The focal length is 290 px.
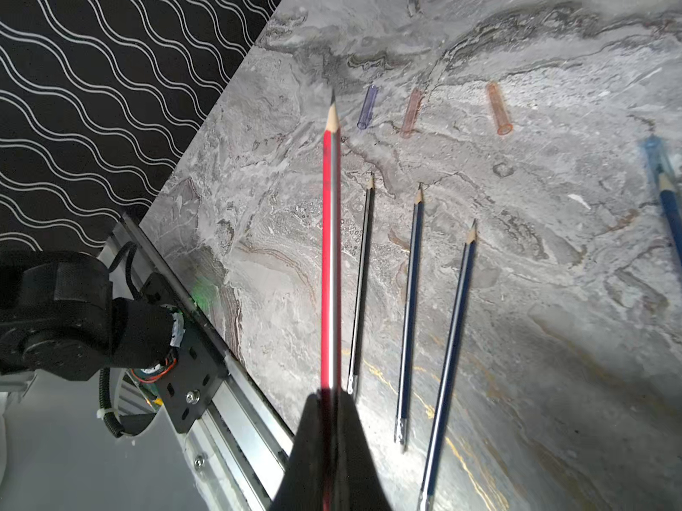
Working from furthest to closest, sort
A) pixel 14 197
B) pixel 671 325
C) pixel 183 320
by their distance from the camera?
1. pixel 14 197
2. pixel 183 320
3. pixel 671 325

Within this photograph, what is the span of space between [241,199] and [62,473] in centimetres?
37.4

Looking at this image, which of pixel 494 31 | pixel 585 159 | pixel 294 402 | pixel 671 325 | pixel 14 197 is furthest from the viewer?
pixel 14 197

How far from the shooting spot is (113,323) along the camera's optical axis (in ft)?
0.86

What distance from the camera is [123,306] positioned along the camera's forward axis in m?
0.28

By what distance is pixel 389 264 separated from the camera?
23.6 centimetres

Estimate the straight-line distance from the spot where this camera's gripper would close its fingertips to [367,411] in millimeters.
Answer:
125

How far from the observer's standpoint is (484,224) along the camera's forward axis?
21.0 centimetres

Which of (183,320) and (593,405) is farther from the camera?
(183,320)

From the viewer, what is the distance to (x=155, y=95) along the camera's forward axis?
479 mm

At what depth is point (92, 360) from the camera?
0.23 meters

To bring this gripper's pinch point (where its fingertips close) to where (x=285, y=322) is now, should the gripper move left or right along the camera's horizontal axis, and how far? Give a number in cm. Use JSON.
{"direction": "left", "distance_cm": 5.1}

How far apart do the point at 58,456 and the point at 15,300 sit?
0.29 meters

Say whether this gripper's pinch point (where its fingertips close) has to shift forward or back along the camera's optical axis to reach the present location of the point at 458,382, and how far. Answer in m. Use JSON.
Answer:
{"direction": "forward", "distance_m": 0.090}

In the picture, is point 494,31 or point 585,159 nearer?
point 585,159

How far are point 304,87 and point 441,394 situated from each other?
36.6 cm

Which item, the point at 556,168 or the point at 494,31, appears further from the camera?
the point at 494,31

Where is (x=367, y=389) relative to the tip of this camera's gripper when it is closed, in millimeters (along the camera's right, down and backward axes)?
(20, 43, -116)

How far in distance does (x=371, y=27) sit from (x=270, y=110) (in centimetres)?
16.3

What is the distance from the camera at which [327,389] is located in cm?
8.7

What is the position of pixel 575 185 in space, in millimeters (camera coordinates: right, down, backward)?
(155, -44, -191)

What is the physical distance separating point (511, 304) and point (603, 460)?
8.0 centimetres

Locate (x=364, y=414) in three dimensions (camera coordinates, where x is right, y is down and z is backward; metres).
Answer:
(0.016, 0.106, -0.207)

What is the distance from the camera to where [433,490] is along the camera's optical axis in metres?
0.17

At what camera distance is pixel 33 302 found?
0.20m

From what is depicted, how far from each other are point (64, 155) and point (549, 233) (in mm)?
629

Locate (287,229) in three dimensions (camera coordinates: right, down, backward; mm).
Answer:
(-57, -26, -304)
